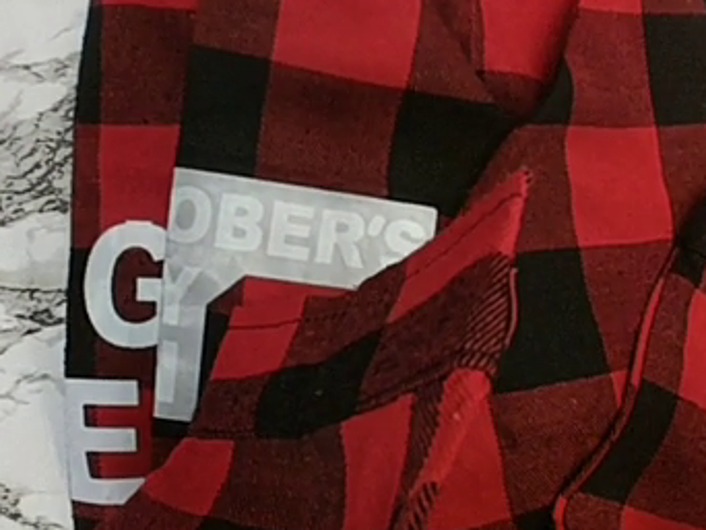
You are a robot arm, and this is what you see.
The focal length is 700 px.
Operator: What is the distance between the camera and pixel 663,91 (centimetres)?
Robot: About 21.2 centimetres.
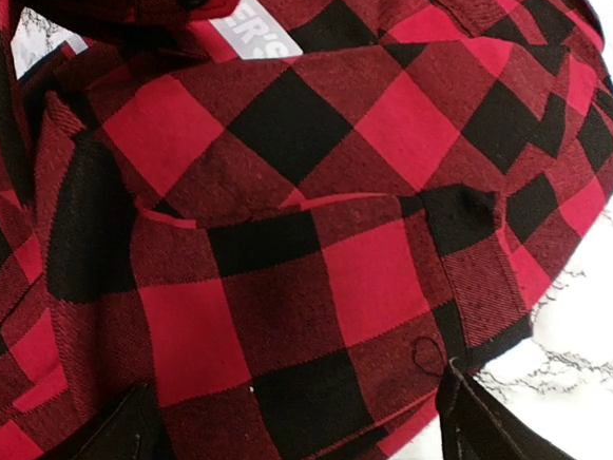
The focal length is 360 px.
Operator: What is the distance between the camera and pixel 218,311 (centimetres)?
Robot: About 12.1 centimetres.
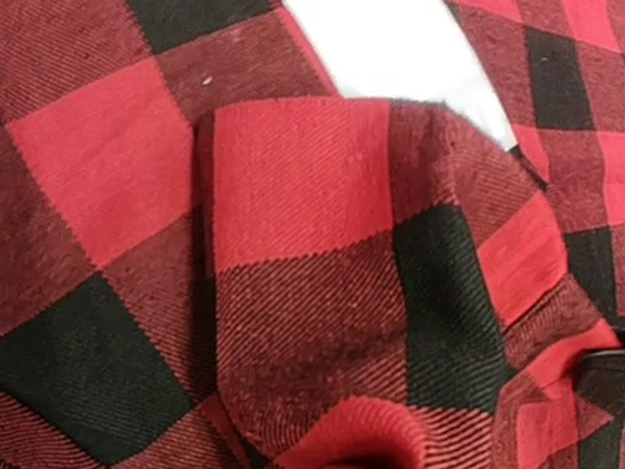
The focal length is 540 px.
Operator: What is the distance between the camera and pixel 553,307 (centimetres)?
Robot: About 12.0 centimetres.
